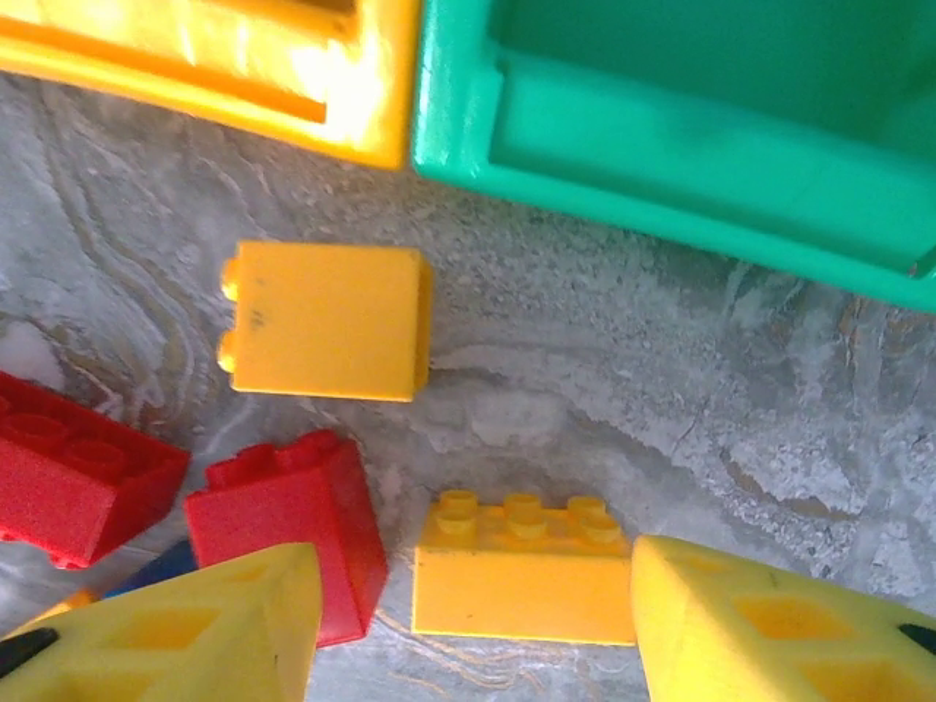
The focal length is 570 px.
Gripper-frame vertical error to the orange brick (centimeters)? Number only. Count up as positive.
-2.3

sideways offset the orange brick vs gripper
(in centimeters) Number only. Count right as positive.
1.1

Forward gap along the gripper's axis between gripper tips and the orange brick (centimeters)? Number only.
2.1

